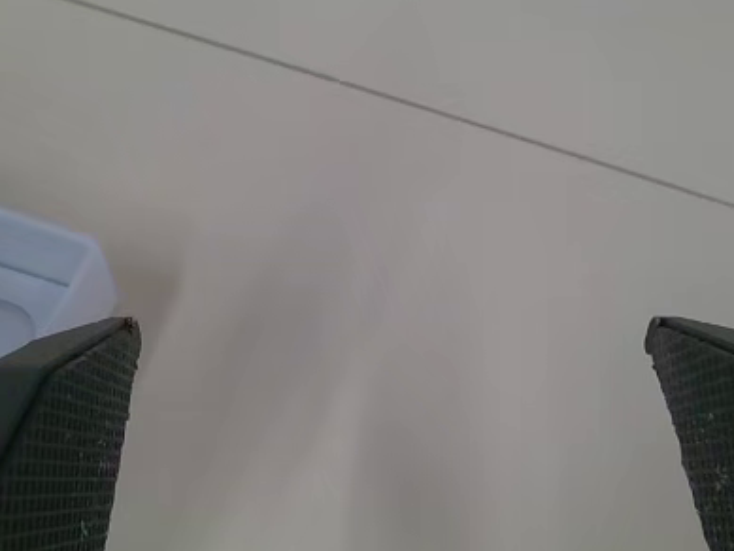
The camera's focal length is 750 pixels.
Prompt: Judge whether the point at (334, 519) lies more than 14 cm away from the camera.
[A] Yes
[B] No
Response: A

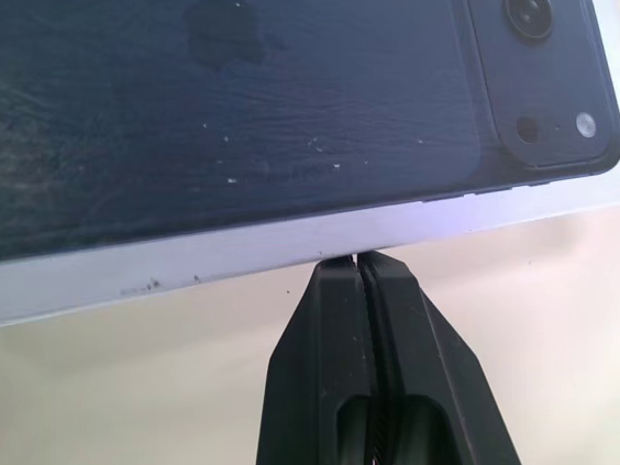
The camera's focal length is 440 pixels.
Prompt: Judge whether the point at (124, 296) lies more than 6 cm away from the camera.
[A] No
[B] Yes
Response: B

